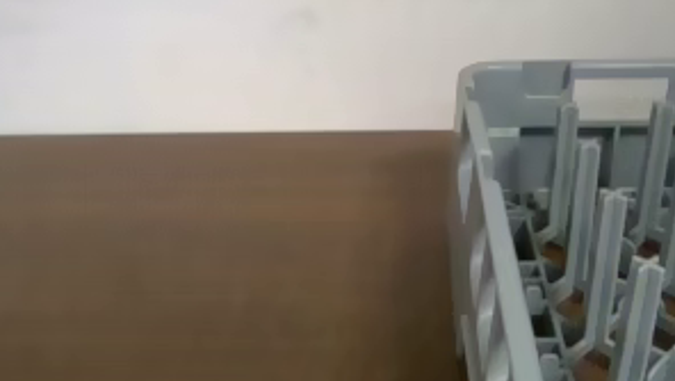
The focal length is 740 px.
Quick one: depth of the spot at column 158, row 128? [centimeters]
Approximately 64.8 centimeters.
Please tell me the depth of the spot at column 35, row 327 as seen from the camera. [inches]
I'd say 16.4 inches.
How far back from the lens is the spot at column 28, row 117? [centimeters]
Roughly 65.6 centimeters from the viewpoint.
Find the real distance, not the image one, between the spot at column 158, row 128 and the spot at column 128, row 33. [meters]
Somewhere around 0.084 meters.
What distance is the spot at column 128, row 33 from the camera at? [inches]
Its depth is about 24.1 inches.
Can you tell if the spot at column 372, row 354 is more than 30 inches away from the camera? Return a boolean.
False
